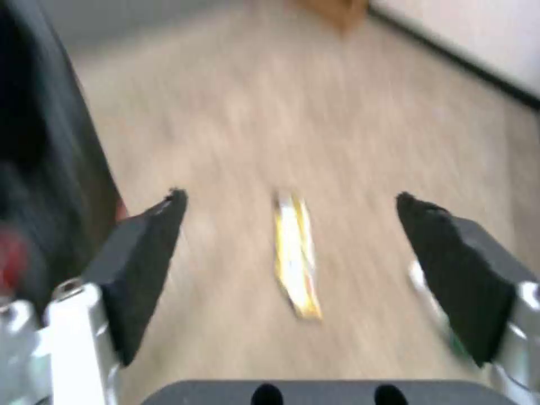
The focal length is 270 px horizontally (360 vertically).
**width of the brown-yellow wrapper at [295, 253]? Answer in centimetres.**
8.3cm

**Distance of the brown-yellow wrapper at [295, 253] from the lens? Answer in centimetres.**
54.6cm

